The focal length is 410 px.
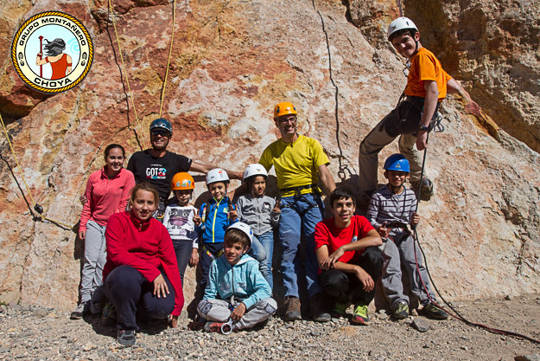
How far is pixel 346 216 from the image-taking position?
4.13 metres

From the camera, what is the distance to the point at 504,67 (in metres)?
6.52

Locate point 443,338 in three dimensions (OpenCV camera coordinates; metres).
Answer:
(1.52, 1.39, 3.64)

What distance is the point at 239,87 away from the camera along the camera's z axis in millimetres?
6180

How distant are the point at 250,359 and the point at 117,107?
13.6ft

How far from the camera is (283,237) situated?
4496mm

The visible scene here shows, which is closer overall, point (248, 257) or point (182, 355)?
point (182, 355)

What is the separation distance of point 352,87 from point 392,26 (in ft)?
6.73

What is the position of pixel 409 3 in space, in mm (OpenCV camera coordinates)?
(2510, -3161, 7434)

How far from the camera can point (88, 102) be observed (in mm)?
5945

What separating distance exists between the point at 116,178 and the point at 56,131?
1769mm

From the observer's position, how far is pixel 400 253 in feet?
14.6

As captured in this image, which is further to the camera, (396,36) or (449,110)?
(449,110)

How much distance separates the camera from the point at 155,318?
12.8 feet

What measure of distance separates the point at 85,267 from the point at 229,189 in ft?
6.27

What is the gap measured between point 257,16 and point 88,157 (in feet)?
11.8

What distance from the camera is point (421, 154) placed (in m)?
5.22

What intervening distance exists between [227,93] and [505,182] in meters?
3.99

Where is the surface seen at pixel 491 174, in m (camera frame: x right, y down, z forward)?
(2.92, -0.08, 5.46)

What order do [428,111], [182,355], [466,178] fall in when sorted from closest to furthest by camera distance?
[182,355] < [428,111] < [466,178]

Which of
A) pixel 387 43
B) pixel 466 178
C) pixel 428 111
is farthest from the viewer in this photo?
pixel 387 43

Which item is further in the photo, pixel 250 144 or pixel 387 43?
pixel 387 43

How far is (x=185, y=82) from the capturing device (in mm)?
6258
